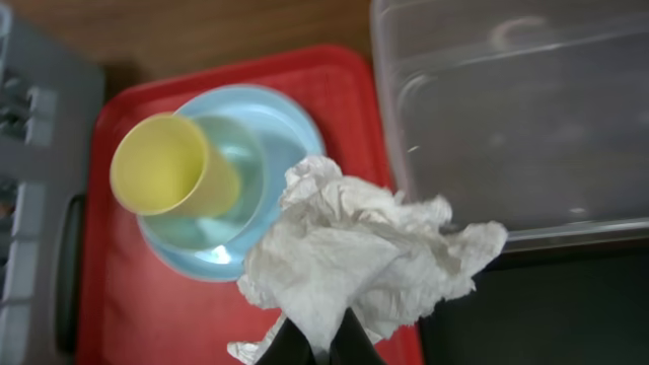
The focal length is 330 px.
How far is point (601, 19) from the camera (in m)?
0.283
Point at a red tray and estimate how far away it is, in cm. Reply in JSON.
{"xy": [160, 318], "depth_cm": 29.8}
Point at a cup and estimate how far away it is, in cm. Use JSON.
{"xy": [174, 177], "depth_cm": 24.9}
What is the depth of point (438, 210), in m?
0.111
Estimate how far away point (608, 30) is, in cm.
28.8
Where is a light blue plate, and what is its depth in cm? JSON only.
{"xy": [254, 105], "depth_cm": 32.8}
